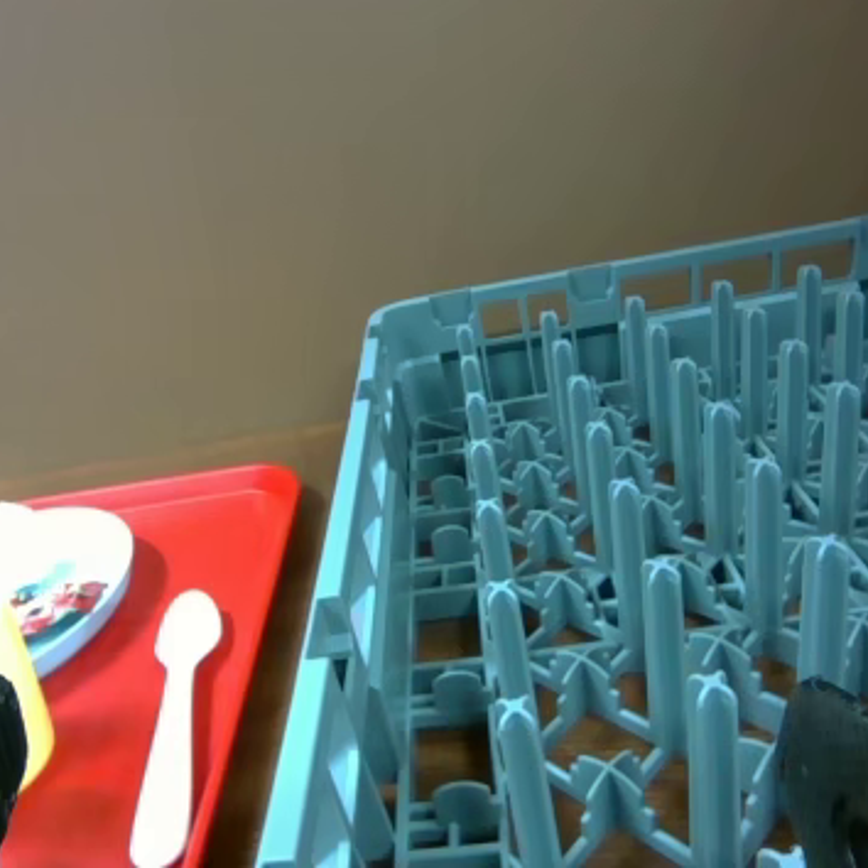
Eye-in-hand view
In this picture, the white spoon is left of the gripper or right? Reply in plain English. Pretty sure it's left.
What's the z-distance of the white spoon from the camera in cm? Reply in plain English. Roughly 41.3 centimetres from the viewpoint.
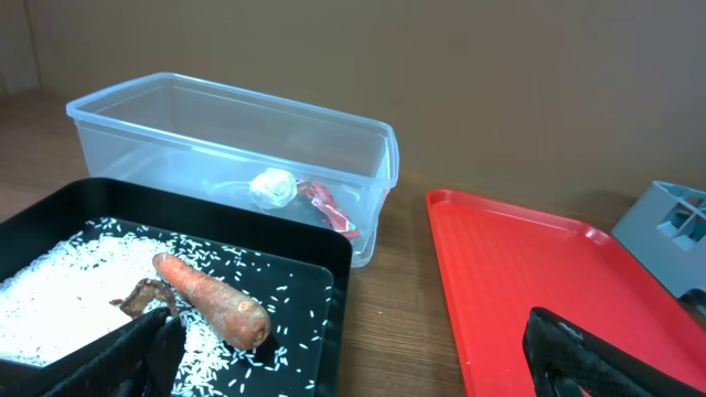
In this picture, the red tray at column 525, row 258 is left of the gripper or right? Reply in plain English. Pretty sure it's right.
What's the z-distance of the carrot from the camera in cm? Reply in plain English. Roughly 25.4 centimetres from the viewpoint.
